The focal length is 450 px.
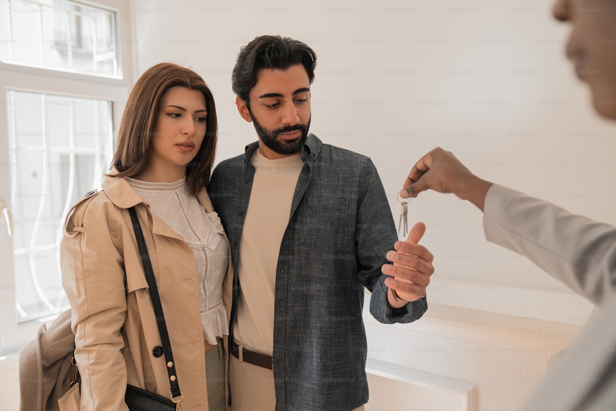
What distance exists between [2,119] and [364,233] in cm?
205

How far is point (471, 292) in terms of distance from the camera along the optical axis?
1.71 m

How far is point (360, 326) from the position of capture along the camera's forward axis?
1.38 m

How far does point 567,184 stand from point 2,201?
2553 millimetres

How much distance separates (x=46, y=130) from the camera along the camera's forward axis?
257 cm

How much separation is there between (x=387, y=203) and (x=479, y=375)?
2.39ft

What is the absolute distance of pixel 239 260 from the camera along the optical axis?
4.70ft

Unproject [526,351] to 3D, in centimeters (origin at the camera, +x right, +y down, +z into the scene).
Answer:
(71, 48, 147)

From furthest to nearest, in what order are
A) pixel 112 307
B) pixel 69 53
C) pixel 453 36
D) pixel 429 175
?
1. pixel 69 53
2. pixel 453 36
3. pixel 112 307
4. pixel 429 175

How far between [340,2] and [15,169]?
75.5 inches

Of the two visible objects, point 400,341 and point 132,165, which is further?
point 400,341

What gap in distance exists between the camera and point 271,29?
2.28 metres

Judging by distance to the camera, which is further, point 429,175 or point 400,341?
point 400,341

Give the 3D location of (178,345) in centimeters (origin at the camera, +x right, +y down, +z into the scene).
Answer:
(-37, 40, 128)

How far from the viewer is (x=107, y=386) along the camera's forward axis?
1129 mm

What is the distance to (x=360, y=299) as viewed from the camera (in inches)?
54.6

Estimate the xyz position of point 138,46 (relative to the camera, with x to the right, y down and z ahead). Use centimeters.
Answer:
(-108, -102, 288)

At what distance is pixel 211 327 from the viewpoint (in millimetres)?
1368

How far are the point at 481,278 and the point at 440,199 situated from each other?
34cm

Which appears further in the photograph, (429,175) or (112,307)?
(112,307)

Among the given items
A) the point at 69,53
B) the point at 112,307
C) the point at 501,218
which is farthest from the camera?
the point at 69,53

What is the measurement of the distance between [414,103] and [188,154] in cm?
95

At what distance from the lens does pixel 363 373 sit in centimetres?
137
